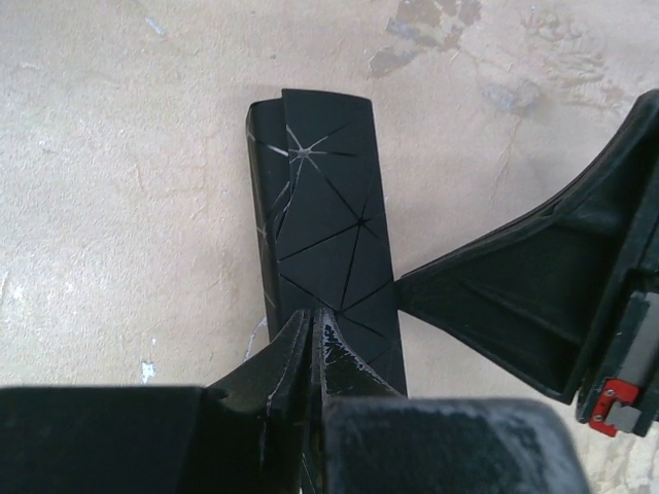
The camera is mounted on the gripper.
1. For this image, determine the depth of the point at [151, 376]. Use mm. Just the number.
168
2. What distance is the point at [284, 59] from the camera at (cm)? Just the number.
19.7
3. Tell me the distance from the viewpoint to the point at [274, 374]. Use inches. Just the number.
3.3
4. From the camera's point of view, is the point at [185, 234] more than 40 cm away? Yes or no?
No.
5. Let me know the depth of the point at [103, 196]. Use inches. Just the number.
6.5
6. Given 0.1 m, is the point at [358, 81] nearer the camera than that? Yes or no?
No.
